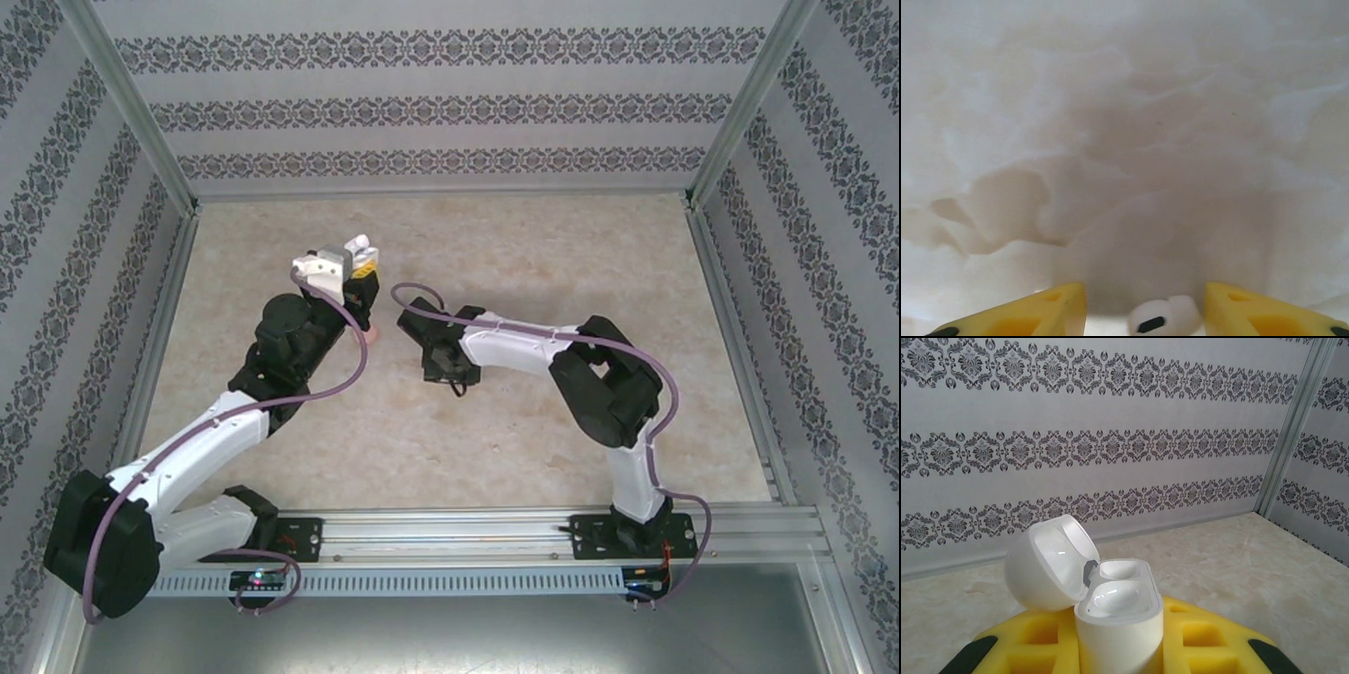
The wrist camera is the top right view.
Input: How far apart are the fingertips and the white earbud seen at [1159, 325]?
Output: Estimated at 1.0 centimeters.
